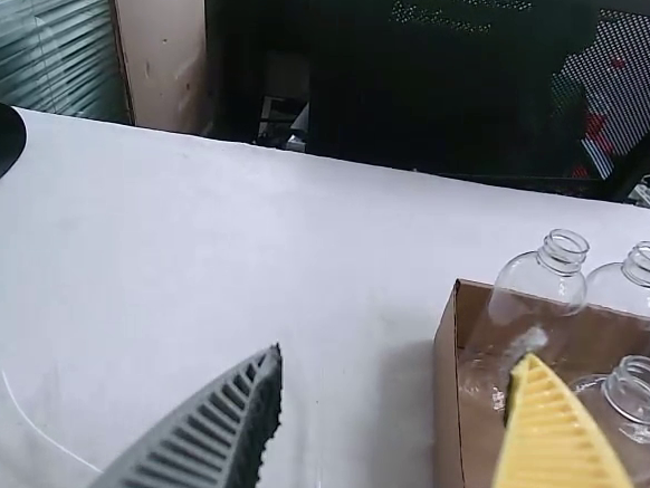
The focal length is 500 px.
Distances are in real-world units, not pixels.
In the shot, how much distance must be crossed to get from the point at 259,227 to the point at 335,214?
0.255ft

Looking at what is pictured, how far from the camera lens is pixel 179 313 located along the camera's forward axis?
0.38 meters

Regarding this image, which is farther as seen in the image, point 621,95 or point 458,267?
point 621,95

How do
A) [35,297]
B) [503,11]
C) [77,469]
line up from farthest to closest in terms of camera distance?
[503,11], [35,297], [77,469]

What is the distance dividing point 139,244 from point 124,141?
7.64 inches

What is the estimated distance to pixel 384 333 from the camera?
38.3 centimetres

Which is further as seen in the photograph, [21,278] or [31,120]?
[31,120]

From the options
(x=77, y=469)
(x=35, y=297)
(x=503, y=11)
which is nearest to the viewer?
(x=77, y=469)

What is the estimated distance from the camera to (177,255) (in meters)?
0.43

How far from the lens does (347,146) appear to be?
29.01 inches

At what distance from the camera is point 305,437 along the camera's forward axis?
30.9 centimetres

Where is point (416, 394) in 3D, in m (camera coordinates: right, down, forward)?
(0.062, 0.102, 0.342)

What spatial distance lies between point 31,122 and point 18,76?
44.1cm

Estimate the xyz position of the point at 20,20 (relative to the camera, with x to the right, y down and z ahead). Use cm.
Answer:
(-55.1, -40.4, 91.4)

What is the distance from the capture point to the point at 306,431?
0.31 m

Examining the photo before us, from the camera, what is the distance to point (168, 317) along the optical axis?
1.227 ft

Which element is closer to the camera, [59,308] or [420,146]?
[59,308]

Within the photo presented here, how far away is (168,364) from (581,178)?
25.44 inches

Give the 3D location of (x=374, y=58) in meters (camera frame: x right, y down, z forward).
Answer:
(0.063, -0.236, 0.650)

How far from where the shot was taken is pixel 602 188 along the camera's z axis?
0.75m

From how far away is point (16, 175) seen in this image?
1.643 feet

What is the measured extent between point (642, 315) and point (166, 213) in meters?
0.39

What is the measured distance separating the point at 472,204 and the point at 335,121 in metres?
0.27
